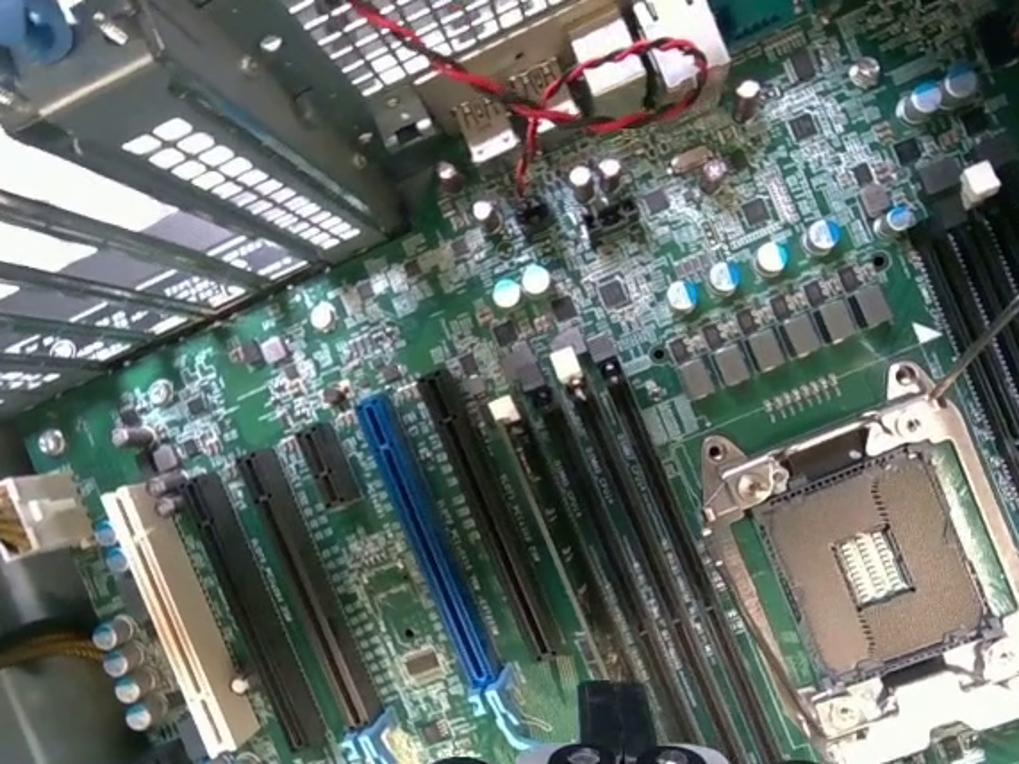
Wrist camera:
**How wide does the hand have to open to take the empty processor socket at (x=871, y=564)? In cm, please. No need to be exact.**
Approximately 5 cm

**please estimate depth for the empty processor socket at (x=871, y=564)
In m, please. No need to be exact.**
Approximately 0.20 m

